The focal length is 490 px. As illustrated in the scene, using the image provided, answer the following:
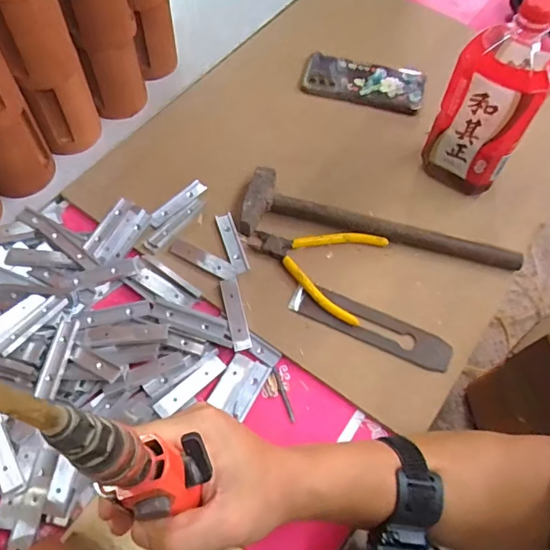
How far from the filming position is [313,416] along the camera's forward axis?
1.543 ft

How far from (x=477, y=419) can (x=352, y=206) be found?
0.757 meters

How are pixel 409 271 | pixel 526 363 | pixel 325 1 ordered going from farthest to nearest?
pixel 526 363, pixel 325 1, pixel 409 271

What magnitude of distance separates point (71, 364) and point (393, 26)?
0.636 metres

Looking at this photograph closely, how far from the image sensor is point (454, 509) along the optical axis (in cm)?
36.5

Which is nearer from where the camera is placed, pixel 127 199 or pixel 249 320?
pixel 249 320

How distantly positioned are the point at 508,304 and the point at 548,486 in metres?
0.949

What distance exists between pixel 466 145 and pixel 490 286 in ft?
0.499

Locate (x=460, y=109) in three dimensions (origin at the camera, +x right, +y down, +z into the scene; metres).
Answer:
(0.190, -0.169, 0.509)

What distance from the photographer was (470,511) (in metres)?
0.361

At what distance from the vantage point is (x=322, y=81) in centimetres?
66.2

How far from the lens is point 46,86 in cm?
51.6

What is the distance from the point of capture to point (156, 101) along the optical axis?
2.123ft

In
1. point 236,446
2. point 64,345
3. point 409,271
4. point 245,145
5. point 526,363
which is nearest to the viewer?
point 236,446

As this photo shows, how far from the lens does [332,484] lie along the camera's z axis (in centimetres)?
33.2

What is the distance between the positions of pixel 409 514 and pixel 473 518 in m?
0.056

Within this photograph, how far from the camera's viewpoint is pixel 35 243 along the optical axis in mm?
536

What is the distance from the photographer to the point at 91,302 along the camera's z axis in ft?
1.685

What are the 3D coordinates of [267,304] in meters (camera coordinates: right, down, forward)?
(-0.007, 0.031, 0.518)

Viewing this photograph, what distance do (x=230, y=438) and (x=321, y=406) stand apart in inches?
7.09

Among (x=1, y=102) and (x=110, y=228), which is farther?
(x=110, y=228)

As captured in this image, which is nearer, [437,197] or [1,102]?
[1,102]

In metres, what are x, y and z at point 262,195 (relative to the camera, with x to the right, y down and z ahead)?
(-0.014, -0.090, 0.560)
